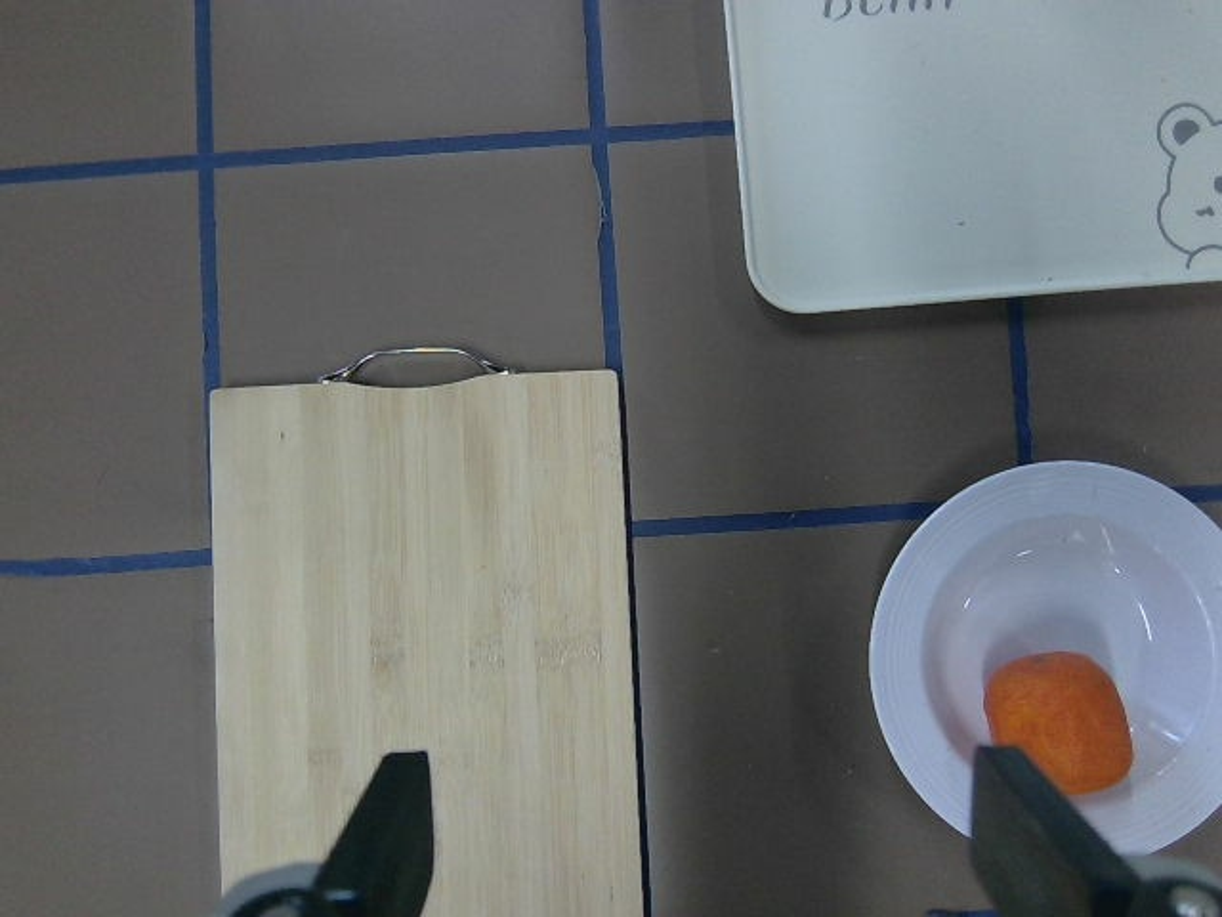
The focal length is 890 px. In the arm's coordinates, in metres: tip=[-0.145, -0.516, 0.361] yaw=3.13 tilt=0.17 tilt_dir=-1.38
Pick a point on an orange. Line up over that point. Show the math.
Orange: at (1054, 705)
Going straight down, the gripper lands at: (665, 592)
Offset right in the picture: about 0.204 m
Offset up in the picture: about -0.060 m
Picture right, in the arm's axes = (cos(yaw), sin(yaw)) = (cos(3.13), sin(3.13)) = (-1.000, 0.012)
Picture up, in the arm's axes = (-sin(yaw), cos(yaw)) = (-0.012, -1.000)
Move = offset right * picture right + offset up * picture up = 0.204 * (-1.000, 0.012) + (-0.060) * (-0.012, -1.000) = (-0.203, 0.062) m
New position = tip + move = (-0.145, -0.516) + (-0.203, 0.062) = (-0.348, -0.454) m
Length of the move = sqrt((-0.203)^2 + 0.062^2) = 0.212 m
Lined up already (within 0.02 m)? 0.212 >= 0.02, so no
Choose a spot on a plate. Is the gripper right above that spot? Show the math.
Plate: at (1089, 558)
Going straight down, the gripper lands at: (665, 592)
Offset right in the picture: about 0.247 m
Offset up in the picture: about 0.015 m
Picture right, in the arm's axes = (cos(yaw), sin(yaw)) = (cos(3.13), sin(3.13)) = (-1.000, 0.012)
Picture up, in the arm's axes = (-sin(yaw), cos(yaw)) = (-0.012, -1.000)
Move = offset right * picture right + offset up * picture up = 0.247 * (-1.000, 0.012) + 0.015 * (-0.012, -1.000) = (-0.247, -0.012) m
New position = tip + move = (-0.145, -0.516) + (-0.247, -0.012) = (-0.392, -0.528) m
Length of the move = sqrt((-0.247)^2 + (-0.012)^2) = 0.247 m
Lined up (within 0.02 m)? 0.247 >= 0.02, so no
